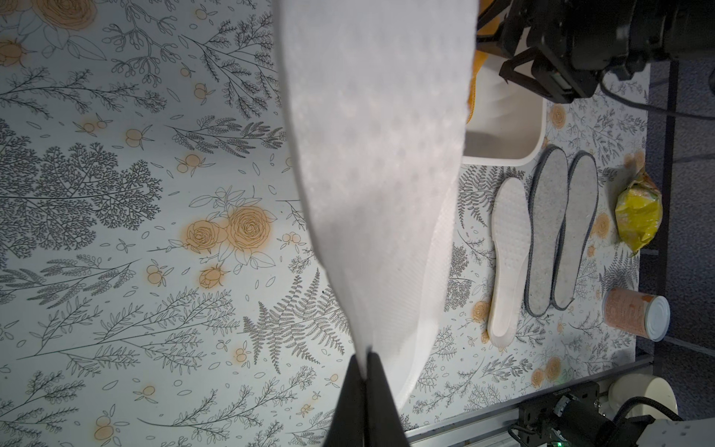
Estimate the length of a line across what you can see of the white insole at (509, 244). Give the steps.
True size ≈ 24.2 cm
Edges: (507, 345), (512, 177)
Apparent size = sqrt((512 - 507)^2 + (345 - 177)^2) = 168 px
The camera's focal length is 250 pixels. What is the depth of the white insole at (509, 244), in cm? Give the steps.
Distance from the camera = focal length * true size / apparent size = 250 * 24.2 / 168 = 36.0 cm
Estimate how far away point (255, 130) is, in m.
0.258
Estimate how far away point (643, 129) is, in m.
0.512
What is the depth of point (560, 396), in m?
0.434
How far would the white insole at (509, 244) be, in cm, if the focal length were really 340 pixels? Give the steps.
Distance from the camera = focal length * true size / apparent size = 340 * 24.2 / 168 = 49.0 cm
